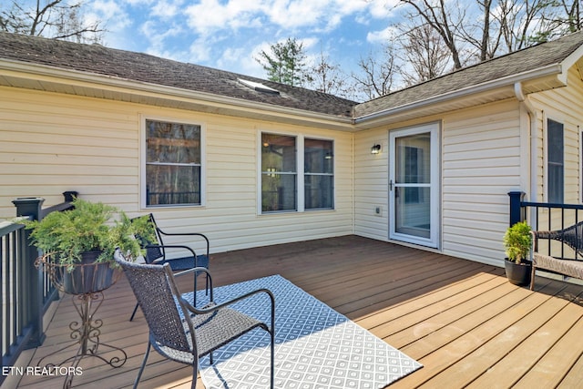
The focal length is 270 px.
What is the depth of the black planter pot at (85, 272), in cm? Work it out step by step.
Endpoints: (62, 276), (115, 276)
Real size ≈ 34.4 cm
Size in the image = 115 − 62 = 53 px
Distance from the camera = focal length × real size ÷ size in the image = 270 × 34.4 ÷ 53 = 175.2 cm
